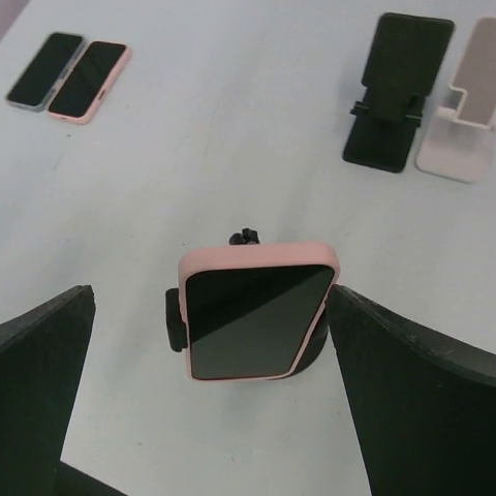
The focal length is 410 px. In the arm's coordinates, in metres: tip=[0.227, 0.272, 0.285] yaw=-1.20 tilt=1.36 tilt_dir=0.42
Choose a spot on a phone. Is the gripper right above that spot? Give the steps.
Phone: at (258, 306)
Going straight down, the gripper lands at: (262, 374)
Gap right in the image ≈ 0.011 m
Gap up in the image ≈ 0.017 m
Image right, in the arm's axes = (cos(yaw), sin(yaw)) = (cos(-1.20), sin(-1.20)) = (0.362, -0.932)
Image up, in the arm's axes = (-sin(yaw), cos(yaw)) = (0.932, 0.362)
Move = gap right * image right + gap up * image up = 0.011 * (0.362, -0.932) + 0.017 * (0.932, 0.362) = (0.020, -0.004) m
New position = tip + move = (0.227, 0.272) + (0.020, -0.004) = (0.247, 0.268) m
Length of the move = sqrt(0.020^2 + (-0.004)^2) = 0.02040 m
Lined up (within 0.02 m)? 0.02040 >= 0.02, so no
